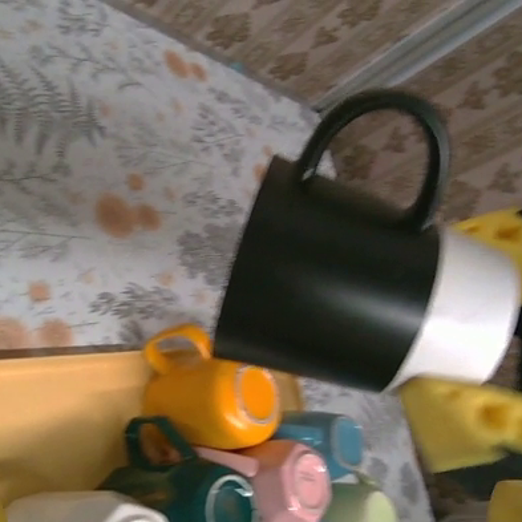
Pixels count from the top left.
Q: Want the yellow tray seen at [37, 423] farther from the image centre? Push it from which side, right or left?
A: right
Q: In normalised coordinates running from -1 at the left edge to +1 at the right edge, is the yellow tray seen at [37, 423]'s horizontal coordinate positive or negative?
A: negative
